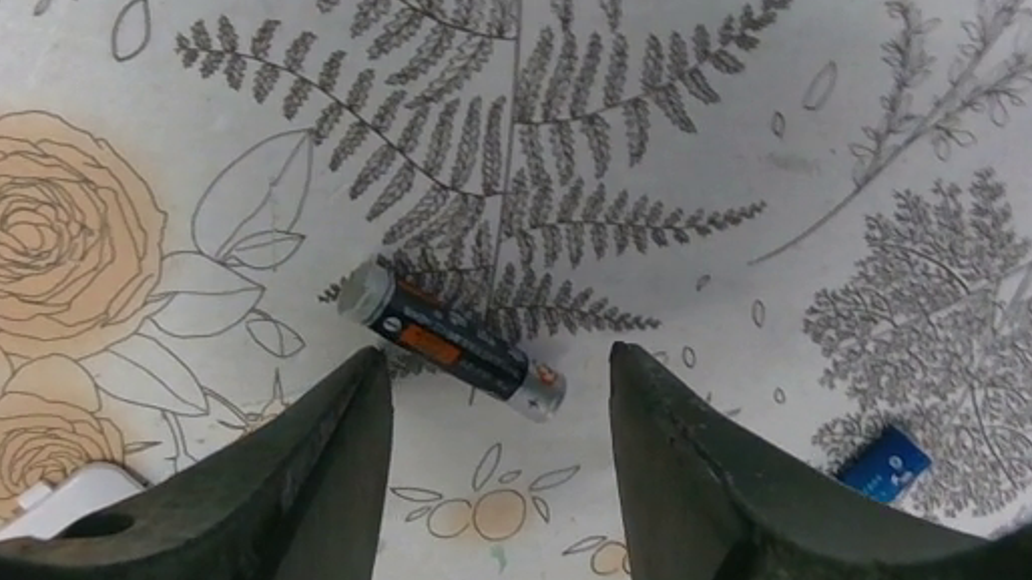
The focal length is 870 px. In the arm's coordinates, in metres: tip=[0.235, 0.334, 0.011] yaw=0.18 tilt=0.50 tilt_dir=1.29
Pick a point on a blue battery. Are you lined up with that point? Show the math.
Blue battery: at (892, 460)
Going straight down, the gripper lands at: (497, 361)
Offset right in the picture ≈ 0.085 m
Offset up in the picture ≈ -0.037 m
Picture right, in the arm's axes = (cos(yaw), sin(yaw)) = (cos(0.18), sin(0.18)) = (0.984, 0.179)
Picture up, in the arm's axes = (-sin(yaw), cos(yaw)) = (-0.179, 0.984)
Move = offset right * picture right + offset up * picture up = 0.085 * (0.984, 0.179) + (-0.037) * (-0.179, 0.984) = (0.090, -0.021) m
New position = tip + move = (0.235, 0.334) + (0.090, -0.021) = (0.325, 0.313) m
Length of the move = sqrt(0.090^2 + (-0.021)^2) = 0.092 m
Lined up (within 0.02 m)? 0.092 >= 0.02, so no
